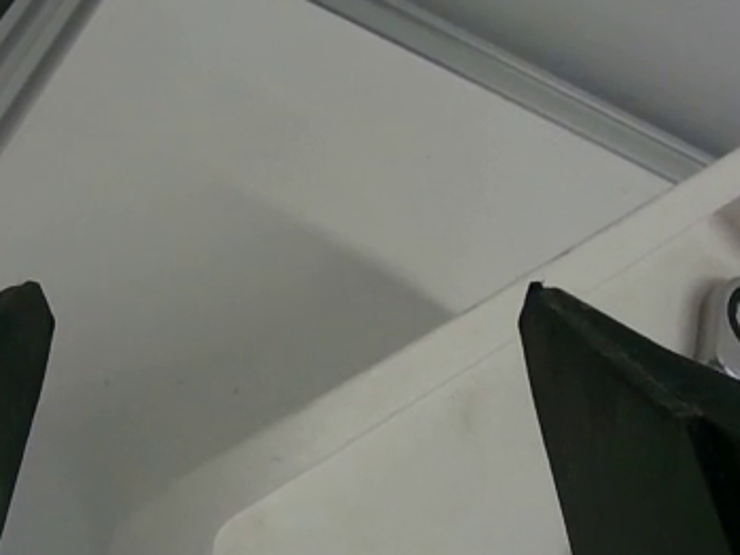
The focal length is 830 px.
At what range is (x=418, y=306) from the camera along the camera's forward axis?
21.41 inches

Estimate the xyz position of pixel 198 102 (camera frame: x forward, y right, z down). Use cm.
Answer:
(53.7, -11.4, -11.6)

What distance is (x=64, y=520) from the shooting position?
43.9 centimetres

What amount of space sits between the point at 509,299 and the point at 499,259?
0.33 m

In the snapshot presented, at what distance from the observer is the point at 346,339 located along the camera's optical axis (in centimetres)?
52.1

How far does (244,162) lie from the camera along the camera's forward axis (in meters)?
0.54

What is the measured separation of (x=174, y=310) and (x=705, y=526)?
43.2cm

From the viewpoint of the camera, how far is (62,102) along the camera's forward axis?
507 millimetres

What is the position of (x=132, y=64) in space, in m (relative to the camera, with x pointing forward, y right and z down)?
(0.530, -0.157, -0.140)

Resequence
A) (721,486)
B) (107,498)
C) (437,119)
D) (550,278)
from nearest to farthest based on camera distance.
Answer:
1. (721,486)
2. (550,278)
3. (107,498)
4. (437,119)

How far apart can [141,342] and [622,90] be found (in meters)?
0.41

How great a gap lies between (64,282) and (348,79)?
0.24 metres

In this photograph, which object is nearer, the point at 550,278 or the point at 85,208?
the point at 550,278

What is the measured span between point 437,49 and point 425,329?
217 millimetres

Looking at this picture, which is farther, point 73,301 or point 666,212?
point 73,301

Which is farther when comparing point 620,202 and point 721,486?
point 620,202

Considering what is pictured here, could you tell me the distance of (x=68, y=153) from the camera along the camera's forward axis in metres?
0.50

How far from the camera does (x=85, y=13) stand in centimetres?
54.1

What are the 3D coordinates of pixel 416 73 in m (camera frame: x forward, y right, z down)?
(0.599, 0.034, -0.149)

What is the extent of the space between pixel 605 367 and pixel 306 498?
6.08 inches

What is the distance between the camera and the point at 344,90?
0.57 metres

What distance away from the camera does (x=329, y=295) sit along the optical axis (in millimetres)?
526

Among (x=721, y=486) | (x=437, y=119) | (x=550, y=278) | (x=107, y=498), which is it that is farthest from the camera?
(x=437, y=119)
